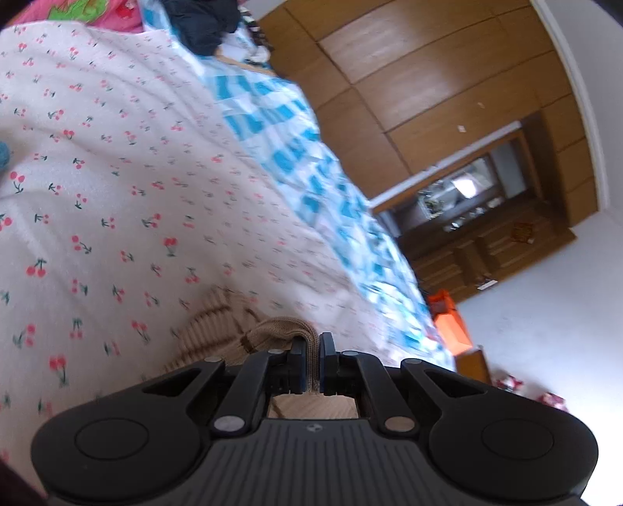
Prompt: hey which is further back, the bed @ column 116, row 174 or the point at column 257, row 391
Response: the bed @ column 116, row 174

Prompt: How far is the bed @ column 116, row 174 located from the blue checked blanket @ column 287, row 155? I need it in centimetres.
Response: 45.6 cm

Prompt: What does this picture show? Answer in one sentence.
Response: A black gripper is holding a piece of ribbed beige fabric over a bed in a tiled room.

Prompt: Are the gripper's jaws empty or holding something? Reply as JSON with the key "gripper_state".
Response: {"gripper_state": "holding something"}

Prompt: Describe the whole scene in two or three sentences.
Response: The view is tilted, looking past a black two-jaw gripper at a bed with a white cherry-patterned sheet and a blue and white checked cloth. The gripper has hold of some ribbed beige fabric. Beyond the bed are a brown tiled floor, a wooden piece of furniture with a reflective surface, an orange object and pale walls.

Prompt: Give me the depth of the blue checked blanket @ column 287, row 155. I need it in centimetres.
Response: 60.5 cm

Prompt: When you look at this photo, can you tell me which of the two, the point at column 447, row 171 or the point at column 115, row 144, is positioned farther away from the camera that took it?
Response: the point at column 447, row 171

